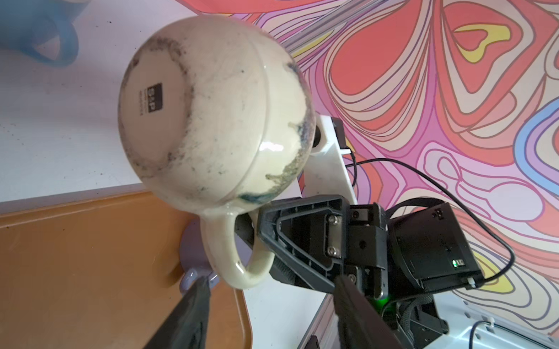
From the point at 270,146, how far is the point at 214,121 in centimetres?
2.3

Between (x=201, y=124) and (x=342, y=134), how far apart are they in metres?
0.169

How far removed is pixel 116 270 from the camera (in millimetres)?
259

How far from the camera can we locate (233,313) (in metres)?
0.389

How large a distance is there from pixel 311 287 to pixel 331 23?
71.8 cm

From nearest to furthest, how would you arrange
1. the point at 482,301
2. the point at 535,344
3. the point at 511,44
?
1. the point at 535,344
2. the point at 511,44
3. the point at 482,301

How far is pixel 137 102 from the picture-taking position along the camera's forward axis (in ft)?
0.313

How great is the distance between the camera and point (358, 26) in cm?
68.0

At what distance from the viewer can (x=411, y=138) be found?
2.104ft

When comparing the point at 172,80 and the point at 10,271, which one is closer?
the point at 172,80

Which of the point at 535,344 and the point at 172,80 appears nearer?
the point at 172,80

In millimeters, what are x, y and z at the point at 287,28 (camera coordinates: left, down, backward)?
(-24, -417, -699)

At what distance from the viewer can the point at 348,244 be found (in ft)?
0.638

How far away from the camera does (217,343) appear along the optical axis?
0.351 metres

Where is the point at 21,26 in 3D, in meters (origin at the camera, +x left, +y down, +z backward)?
(0.219, -0.118, -0.187)

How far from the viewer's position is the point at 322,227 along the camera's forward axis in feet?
0.615

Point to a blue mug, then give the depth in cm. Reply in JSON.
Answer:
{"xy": [14, 1], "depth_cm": 16.8}

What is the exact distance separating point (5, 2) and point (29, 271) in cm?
20.4
